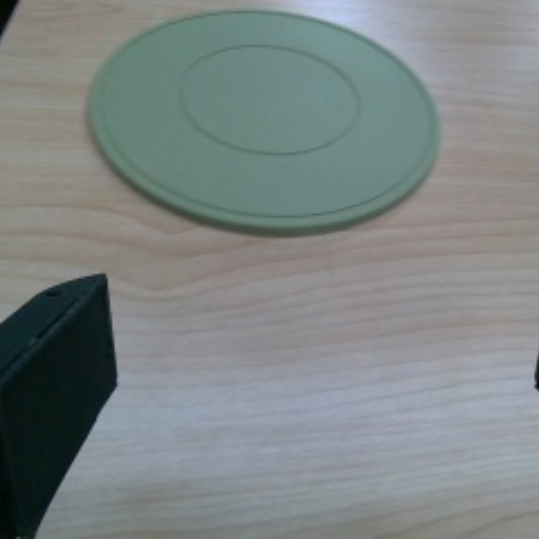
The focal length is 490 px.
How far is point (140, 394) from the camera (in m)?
0.14
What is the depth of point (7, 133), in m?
0.20
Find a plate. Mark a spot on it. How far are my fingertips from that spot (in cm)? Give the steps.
Where the fingertips would meet: at (324, 302), depth ≈ 11.4 cm
Plate: at (261, 120), depth ≈ 21.4 cm
Forward = object depth - fingertip depth = 21.4 - 11.4 = 10.0 cm
Right of the fingertips ≈ -1.9 cm
Down from the fingertips ≈ -7.3 cm
Distance = sqrt(forward^2 + right^2 + down^2) = sqrt(10.0^2 + (-1.9)^2 + (-7.3)^2) = 12.5 cm
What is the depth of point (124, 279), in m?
0.16
